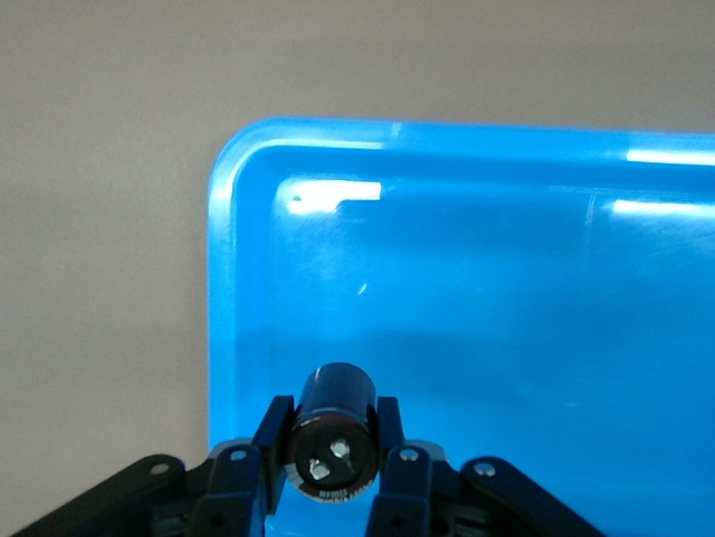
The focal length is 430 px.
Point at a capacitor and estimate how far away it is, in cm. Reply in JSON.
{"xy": [331, 453], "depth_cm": 13.1}
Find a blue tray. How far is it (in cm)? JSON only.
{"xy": [515, 279], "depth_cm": 22.8}
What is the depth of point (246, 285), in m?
0.221
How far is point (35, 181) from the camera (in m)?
0.242
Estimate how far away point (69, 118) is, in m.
0.235
